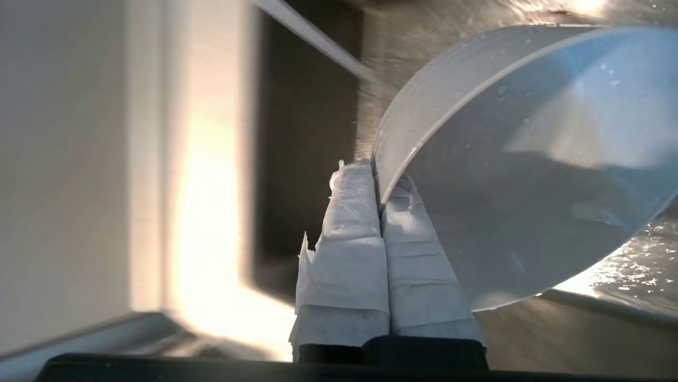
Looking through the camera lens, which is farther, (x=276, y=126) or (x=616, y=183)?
(x=276, y=126)

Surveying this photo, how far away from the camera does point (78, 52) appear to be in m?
0.399

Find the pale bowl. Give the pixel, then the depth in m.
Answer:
(529, 158), 0.165 m

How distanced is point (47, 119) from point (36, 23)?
10.3 cm

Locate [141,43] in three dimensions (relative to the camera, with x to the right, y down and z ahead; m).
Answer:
(-0.259, -0.196, 0.438)

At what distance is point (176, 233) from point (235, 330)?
15.4 centimetres

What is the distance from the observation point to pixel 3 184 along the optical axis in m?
0.366

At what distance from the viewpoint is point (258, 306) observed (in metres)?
0.381

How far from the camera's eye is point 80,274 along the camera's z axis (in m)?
0.435

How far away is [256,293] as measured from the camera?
1.256 ft

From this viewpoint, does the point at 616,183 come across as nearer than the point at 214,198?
Yes

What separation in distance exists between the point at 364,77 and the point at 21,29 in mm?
413

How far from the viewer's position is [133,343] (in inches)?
19.89

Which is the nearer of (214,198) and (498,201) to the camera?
(498,201)

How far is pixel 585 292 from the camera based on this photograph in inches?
14.83

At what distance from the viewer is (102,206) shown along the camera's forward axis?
0.444 metres

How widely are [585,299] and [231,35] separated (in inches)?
19.23

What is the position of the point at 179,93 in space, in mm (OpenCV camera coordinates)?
(-198, -124, 417)
